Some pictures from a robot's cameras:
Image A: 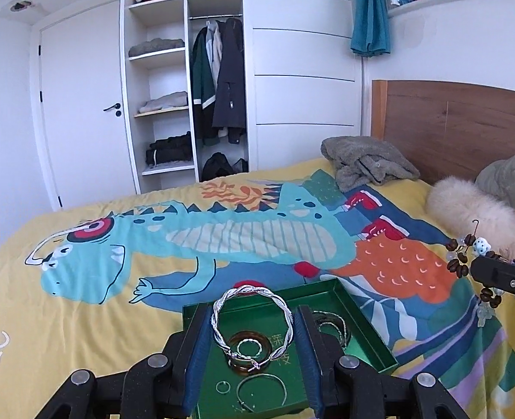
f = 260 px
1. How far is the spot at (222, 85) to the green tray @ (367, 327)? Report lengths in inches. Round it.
~56 in.
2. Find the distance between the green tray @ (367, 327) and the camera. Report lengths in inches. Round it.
~15 in.
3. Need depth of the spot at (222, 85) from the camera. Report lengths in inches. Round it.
~56 in.
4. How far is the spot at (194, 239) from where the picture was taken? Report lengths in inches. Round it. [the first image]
~27 in.
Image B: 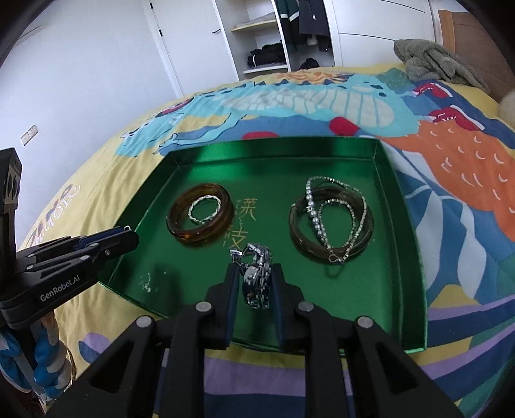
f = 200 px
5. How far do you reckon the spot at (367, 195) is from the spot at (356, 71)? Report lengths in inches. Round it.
~31 in.
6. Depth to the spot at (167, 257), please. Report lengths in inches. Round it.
~7 in.
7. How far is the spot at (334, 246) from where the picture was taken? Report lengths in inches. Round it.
~6 in.
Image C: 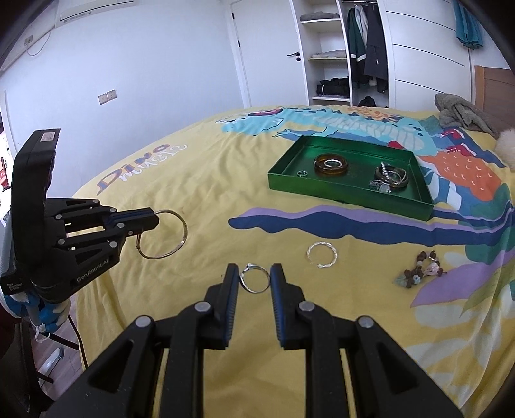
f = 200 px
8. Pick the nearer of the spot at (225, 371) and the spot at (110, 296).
The spot at (225, 371).
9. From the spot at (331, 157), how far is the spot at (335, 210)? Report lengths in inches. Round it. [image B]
~3 in.
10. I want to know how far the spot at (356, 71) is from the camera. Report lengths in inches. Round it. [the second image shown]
~23 in.
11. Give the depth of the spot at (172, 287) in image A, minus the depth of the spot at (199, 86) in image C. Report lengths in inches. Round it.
-51 in.
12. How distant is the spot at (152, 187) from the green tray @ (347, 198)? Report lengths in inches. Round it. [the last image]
~18 in.
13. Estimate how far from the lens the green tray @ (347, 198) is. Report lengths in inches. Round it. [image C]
~12 in.
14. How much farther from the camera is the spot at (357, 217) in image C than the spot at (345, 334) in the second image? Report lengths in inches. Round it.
8 in.
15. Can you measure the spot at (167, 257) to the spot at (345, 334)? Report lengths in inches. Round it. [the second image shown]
~7 in.
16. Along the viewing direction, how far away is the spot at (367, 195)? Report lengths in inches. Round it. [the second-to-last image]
~7 in.
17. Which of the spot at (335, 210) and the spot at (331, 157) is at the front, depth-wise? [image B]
The spot at (335, 210).
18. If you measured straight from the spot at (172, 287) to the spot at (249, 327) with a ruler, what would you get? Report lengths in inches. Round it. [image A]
~8 in.
